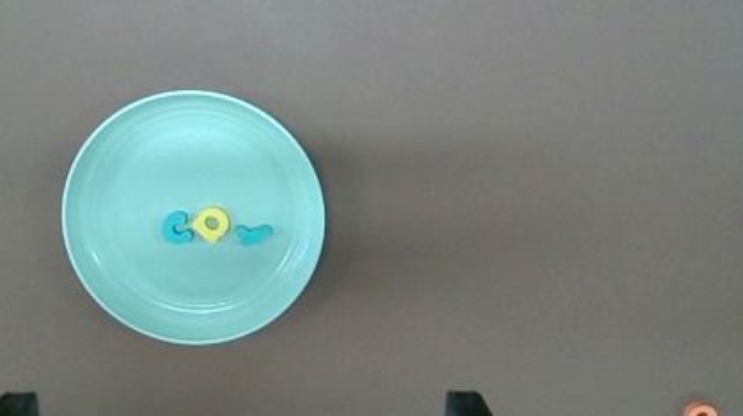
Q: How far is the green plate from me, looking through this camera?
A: 21 inches
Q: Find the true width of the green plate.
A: 8 inches
